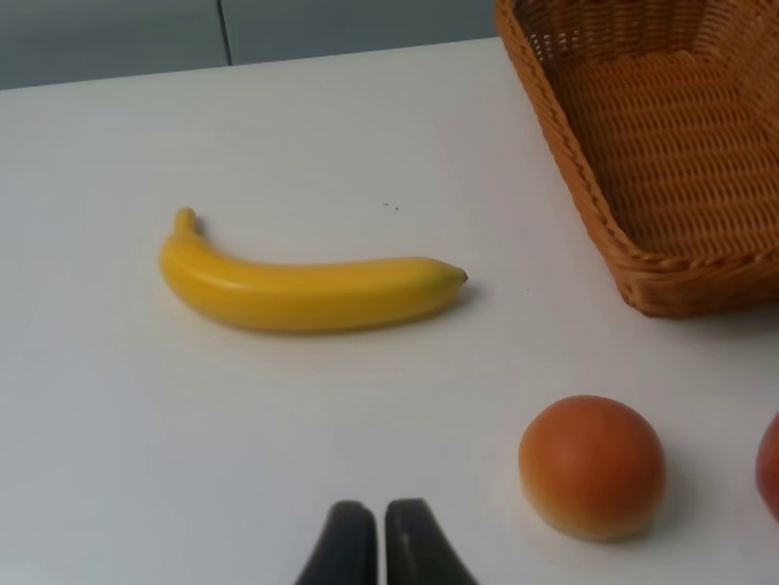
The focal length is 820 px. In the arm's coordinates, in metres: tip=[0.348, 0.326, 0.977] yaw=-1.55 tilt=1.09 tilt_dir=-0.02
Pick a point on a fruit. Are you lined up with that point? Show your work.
Fruit: at (590, 465)
Going straight down, the gripper lands: below the image
Error right in the image ≈ 0.116 m
Error up in the image ≈ 0.129 m
Image right, in the arm's axes = (cos(yaw), sin(yaw)) = (cos(-1.55), sin(-1.55)) = (0.021, -1.000)
Image up, in the arm's axes = (-sin(yaw), cos(yaw)) = (1.000, 0.021)
Move = error right · image right + error up · image up = 0.116 · (0.021, -1.000) + 0.129 · (1.000, 0.021) = (0.131, -0.113) m
Goal = tip + move = (0.348, 0.326) + (0.131, -0.113) = (0.479, 0.213) m
Length of the move = √(0.131² + (-0.113)²) = 0.173 m
Lined up (within 0.02 m)? 0.173 ≥ 0.02, so no
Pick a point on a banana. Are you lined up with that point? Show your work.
Banana: at (305, 287)
Going straight down, the gripper lands: below the image
Error right in the image ≈ -0.015 m
Error up in the image ≈ 0.251 m
Image right, in the arm's axes = (cos(yaw), sin(yaw)) = (cos(-1.55), sin(-1.55)) = (0.021, -1.000)
Image up, in the arm's axes = (-sin(yaw), cos(yaw)) = (1.000, 0.021)
Move = error right · image right + error up · image up = -0.015 · (0.021, -1.000) + 0.251 · (1.000, 0.021) = (0.251, 0.020) m
Goal = tip + move = (0.348, 0.326) + (0.251, 0.020) = (0.599, 0.346) m
Length of the move = √(0.251² + 0.020²) = 0.252 m
Lined up (within 0.02 m)? 0.252 ≥ 0.02, so no
